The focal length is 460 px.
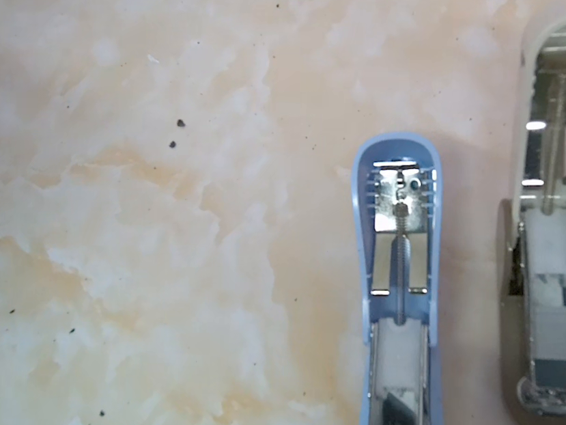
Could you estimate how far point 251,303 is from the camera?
0.171 metres

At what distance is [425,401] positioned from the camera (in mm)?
123

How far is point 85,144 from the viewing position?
22.3 cm

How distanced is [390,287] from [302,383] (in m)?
0.045

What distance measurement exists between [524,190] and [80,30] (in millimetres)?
225

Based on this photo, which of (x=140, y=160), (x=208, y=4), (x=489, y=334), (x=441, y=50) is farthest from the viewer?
(x=208, y=4)

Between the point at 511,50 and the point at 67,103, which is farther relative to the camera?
the point at 67,103

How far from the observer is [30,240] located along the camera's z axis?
0.214m

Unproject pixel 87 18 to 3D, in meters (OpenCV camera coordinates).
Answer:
(-0.093, -0.091, 0.253)

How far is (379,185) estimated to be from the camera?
0.441ft

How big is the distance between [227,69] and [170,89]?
0.027 m

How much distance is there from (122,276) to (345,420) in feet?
0.326

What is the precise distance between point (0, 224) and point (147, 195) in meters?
0.064

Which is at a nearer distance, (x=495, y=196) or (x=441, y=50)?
(x=495, y=196)

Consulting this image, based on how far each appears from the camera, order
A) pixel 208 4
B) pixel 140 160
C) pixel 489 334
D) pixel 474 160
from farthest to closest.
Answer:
1. pixel 208 4
2. pixel 140 160
3. pixel 474 160
4. pixel 489 334

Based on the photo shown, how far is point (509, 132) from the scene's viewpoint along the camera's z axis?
0.159 meters

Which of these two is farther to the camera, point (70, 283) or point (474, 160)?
point (70, 283)

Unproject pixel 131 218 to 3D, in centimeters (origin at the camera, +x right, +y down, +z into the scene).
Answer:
(-5.7, 0.2, 20.1)

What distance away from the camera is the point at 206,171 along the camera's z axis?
197mm

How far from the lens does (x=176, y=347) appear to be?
176mm

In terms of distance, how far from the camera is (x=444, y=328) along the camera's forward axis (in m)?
0.144

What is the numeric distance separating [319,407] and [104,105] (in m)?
0.157

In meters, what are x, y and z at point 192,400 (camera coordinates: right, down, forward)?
(-0.028, 0.059, 0.167)
